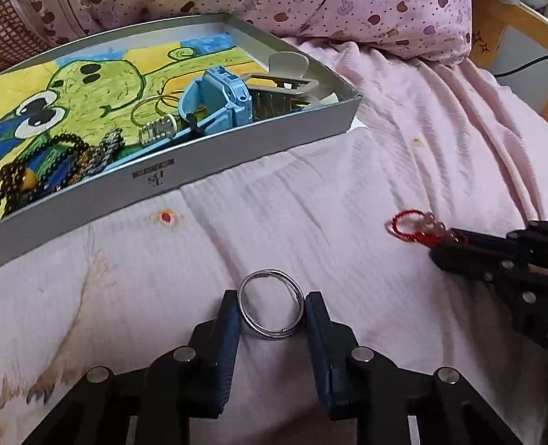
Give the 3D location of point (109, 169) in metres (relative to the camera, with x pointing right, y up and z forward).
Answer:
(-0.081, 0.026, 0.124)

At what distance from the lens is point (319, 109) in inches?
7.14

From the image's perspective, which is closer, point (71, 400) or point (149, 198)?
point (71, 400)

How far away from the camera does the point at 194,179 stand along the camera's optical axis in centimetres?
16.6

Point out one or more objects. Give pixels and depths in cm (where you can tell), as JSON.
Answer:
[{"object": "blue watch", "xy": [216, 101], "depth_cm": 17.5}, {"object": "silver bangle", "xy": [270, 303]}, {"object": "grey tray", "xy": [164, 176], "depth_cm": 14.9}]

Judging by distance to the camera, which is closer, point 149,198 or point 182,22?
point 149,198

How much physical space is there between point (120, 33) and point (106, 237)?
27.1 cm

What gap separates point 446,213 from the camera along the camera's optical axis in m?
0.178

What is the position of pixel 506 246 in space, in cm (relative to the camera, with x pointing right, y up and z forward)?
(13.6, -1.3, 12.9)

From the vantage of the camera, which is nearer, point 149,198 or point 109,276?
point 109,276

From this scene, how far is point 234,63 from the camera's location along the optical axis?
27.5 centimetres

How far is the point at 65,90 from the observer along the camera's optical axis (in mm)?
215

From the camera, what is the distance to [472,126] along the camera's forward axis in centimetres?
25.9

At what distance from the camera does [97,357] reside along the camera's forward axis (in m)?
0.095

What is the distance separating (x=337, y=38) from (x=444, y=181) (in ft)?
0.952

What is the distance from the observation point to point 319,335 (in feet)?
0.292

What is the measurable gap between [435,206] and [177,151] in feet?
0.554

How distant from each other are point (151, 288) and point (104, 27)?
14.31 inches
